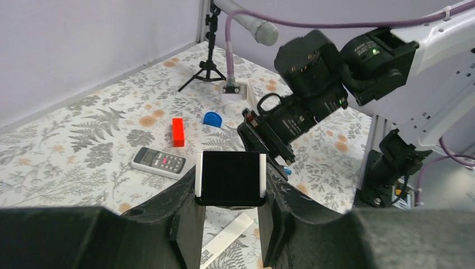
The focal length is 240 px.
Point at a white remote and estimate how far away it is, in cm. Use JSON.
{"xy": [152, 161], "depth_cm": 50.4}
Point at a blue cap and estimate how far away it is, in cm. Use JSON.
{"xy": [213, 120], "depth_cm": 63.6}
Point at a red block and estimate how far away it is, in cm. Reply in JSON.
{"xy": [177, 121], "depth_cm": 58.9}
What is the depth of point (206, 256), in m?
0.408
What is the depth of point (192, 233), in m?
0.090
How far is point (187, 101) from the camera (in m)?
0.693
